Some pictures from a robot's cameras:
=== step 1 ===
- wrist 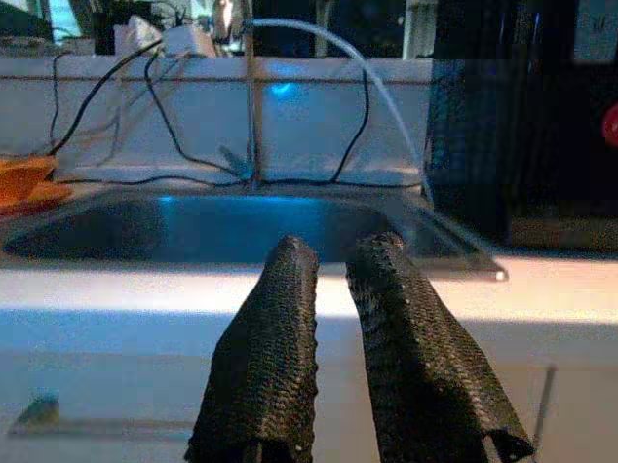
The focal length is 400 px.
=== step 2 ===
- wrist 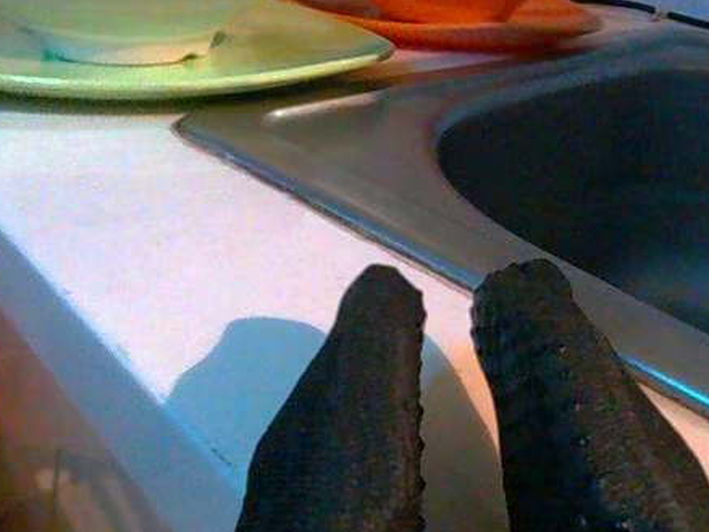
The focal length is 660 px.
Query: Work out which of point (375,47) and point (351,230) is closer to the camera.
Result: point (351,230)
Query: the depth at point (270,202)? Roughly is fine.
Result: 18 cm
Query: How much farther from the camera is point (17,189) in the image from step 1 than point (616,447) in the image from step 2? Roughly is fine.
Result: 47 cm
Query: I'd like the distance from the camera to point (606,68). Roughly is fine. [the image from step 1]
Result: 34 cm
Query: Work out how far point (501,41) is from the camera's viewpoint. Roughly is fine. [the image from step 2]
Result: 34 cm
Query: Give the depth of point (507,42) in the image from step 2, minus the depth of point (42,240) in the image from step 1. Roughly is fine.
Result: -12 cm
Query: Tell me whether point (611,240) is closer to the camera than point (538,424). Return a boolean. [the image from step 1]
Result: false
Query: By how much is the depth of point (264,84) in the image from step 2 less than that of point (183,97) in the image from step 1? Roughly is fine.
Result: 46 cm
